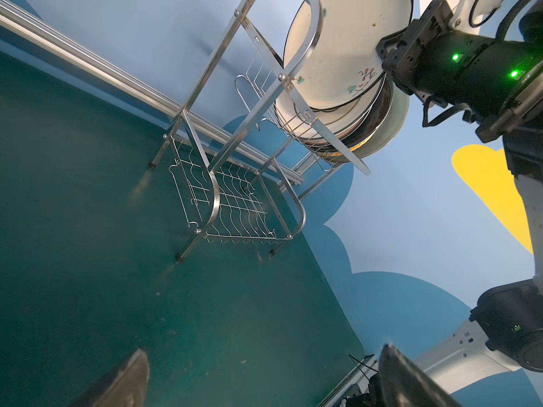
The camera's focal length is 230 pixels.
### Range to the point at x=328, y=271?
Looks like 86.4 centimeters.

### How far does the camera sit from the point at x=462, y=181?
69.2 centimeters or so.

### depth check: the point at x=259, y=205 beyond the point at x=510, y=301? True or false?
true

### camera to the point at x=485, y=168 distance pls
67.0 centimeters.

### Let me know whether the point at x=264, y=219 is farther from the camera than 30 centimeters. True or false?
true

### How far is the point at x=523, y=129 from where the picture was taken?
Close to 22.3 centimeters.

### So how far is the point at x=264, y=219 from the point at x=510, y=301?
About 54.4 centimeters apart.

